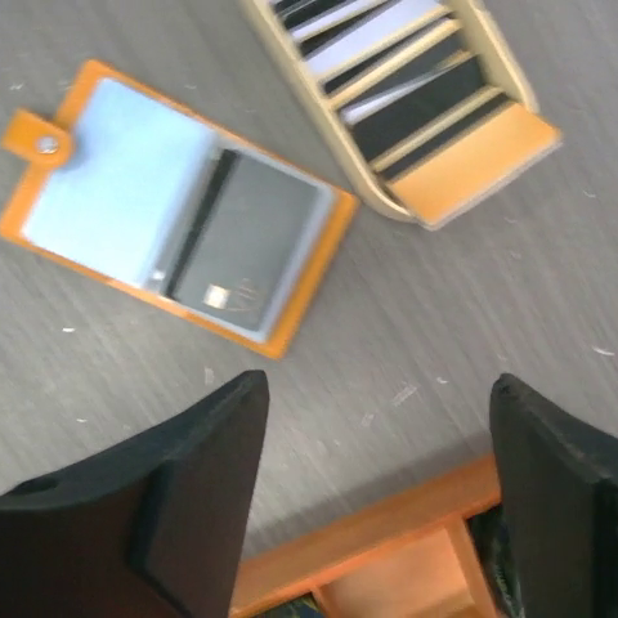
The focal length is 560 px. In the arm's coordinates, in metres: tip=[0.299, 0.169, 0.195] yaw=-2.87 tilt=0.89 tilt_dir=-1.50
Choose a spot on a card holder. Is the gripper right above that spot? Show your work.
Card holder: pixel (386, 128)
Spot straight below the gripper: (308, 344)
Offset right in the picture ~ 0.039 m
Offset up in the picture ~ 0.117 m
Picture right, in the arm's axes = (cos(yaw), sin(yaw)) = (cos(-2.87), sin(-2.87)) = (-0.963, -0.268)
Picture up, in the arm's axes = (-sin(yaw), cos(yaw)) = (0.268, -0.963)
Move = offset right * picture right + offset up * picture up = 0.039 * (-0.963, -0.268) + 0.117 * (0.268, -0.963) = (-0.006, -0.123) m
Target = tip + move = (0.299, 0.169) + (-0.006, -0.123) = (0.293, 0.046) m
Distance to move = sqrt((-0.006)**2 + (-0.123)**2) = 0.123 m
Lined up (within 0.02 m)? 0.123 >= 0.02, so no
